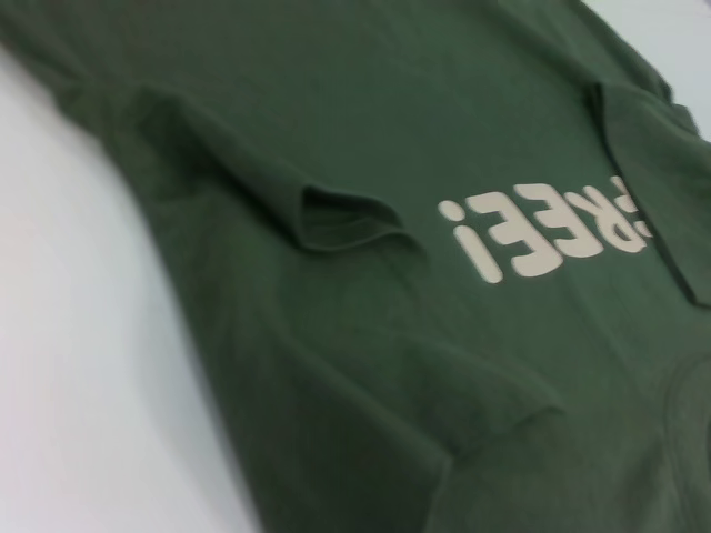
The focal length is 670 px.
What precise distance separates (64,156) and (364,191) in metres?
0.130

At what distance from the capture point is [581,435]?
10.78 inches

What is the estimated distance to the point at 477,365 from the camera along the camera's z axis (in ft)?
0.831

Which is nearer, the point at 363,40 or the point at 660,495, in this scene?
the point at 660,495

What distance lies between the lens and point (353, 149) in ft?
1.100

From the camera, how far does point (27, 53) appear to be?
27.7 cm

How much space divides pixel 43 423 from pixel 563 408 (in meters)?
0.190

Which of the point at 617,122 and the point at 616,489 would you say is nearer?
the point at 616,489

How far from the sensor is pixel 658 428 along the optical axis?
0.973 ft

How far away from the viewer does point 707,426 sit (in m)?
0.310

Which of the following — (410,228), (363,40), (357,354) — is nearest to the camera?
(357,354)

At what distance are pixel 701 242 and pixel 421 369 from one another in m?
0.257

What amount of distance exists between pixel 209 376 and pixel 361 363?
0.178 feet

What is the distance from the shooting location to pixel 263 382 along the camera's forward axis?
0.707 feet

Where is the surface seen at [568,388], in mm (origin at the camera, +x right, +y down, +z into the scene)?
(94, 50, 289)

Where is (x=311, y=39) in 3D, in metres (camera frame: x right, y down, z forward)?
(-0.020, -0.131, 0.384)

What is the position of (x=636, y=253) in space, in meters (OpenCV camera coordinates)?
(0.161, -0.010, 0.382)

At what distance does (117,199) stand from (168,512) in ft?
0.392

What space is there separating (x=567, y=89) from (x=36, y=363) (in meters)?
0.398

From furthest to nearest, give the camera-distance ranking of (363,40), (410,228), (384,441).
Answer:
(363,40) > (410,228) > (384,441)

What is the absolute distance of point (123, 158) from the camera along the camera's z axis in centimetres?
25.3

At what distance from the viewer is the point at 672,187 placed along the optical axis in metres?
0.447

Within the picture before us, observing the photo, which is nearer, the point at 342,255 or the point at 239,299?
the point at 239,299
